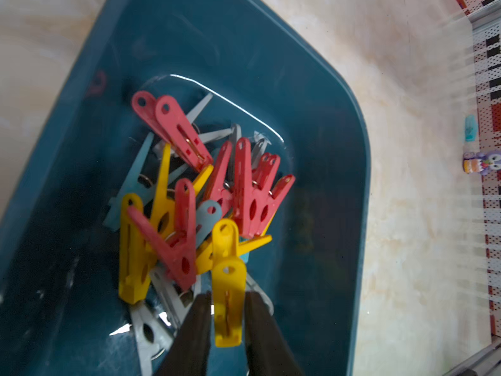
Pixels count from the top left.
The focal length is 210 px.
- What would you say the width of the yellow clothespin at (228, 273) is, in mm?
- That'd be about 14 millimeters.
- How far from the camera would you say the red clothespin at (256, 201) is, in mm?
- About 130 millimeters from the camera.
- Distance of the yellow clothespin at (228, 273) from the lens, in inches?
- That's 3.7 inches.
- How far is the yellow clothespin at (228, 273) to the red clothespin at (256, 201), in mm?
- About 48 millimeters, straight-line.
